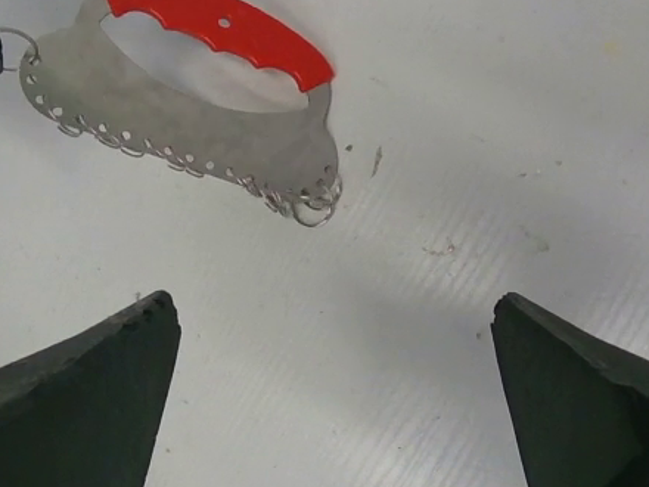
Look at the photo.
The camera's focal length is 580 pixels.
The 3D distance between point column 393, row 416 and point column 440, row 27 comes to 193 millimetres.
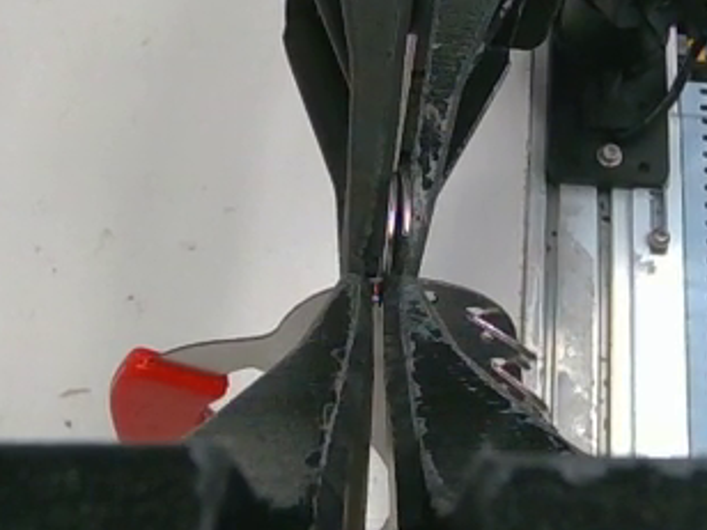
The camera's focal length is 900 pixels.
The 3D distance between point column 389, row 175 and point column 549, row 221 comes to 370 millimetres.
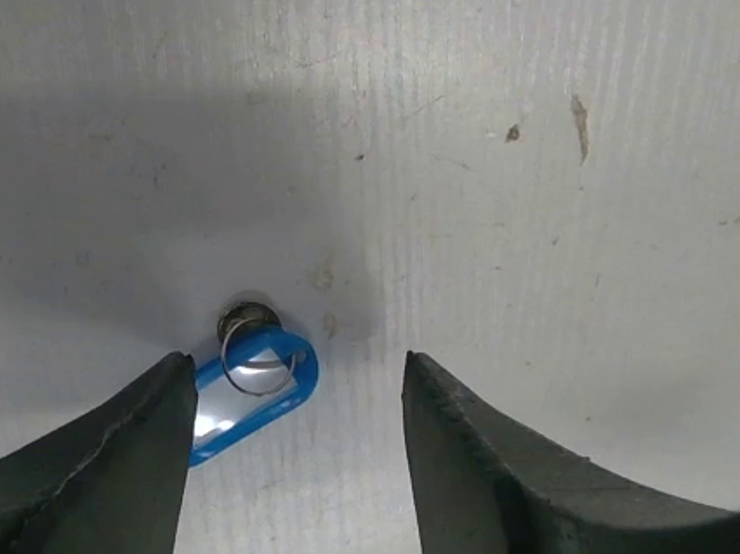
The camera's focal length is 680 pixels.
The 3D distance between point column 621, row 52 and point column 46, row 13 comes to 121 millimetres.
